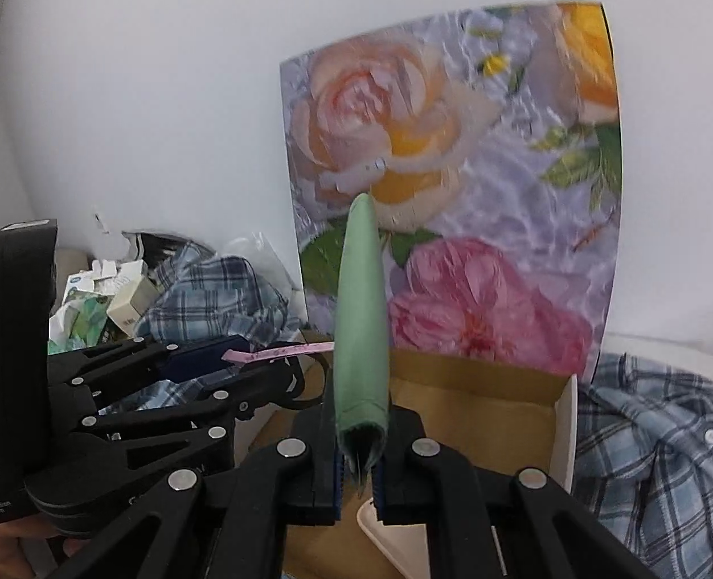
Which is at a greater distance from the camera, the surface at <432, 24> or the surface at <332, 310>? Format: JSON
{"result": "surface at <332, 310>"}
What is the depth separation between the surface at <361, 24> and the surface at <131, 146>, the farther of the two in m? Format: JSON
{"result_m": 0.285}
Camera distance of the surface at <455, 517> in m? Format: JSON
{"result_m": 0.052}
